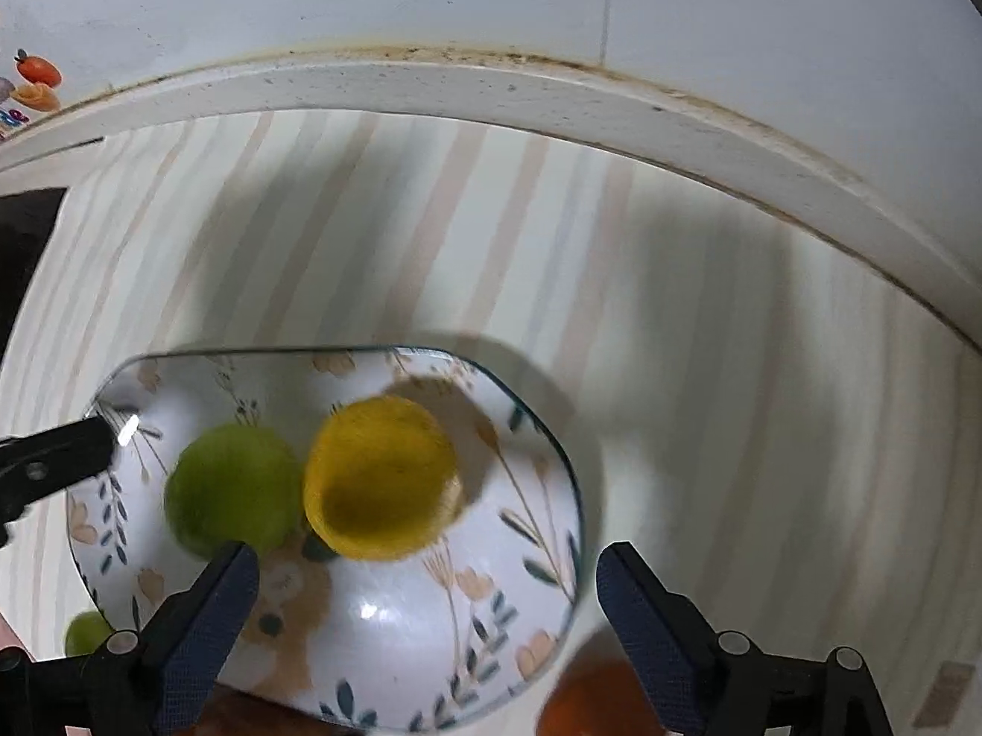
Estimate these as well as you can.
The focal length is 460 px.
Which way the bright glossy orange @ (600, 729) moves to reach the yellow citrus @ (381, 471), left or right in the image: left.
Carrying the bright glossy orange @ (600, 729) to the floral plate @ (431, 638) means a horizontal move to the left in the frame.
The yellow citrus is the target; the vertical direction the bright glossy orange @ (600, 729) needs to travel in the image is up.
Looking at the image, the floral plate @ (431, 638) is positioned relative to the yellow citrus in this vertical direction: down.
